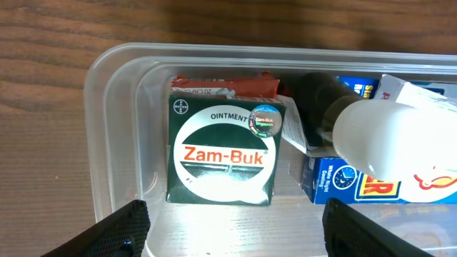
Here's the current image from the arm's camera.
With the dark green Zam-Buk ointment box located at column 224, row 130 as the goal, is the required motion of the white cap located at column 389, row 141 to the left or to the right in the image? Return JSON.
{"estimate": "left"}
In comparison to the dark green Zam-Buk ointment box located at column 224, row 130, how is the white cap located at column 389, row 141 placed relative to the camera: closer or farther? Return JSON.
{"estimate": "closer"}
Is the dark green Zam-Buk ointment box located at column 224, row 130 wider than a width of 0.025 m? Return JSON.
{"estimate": true}
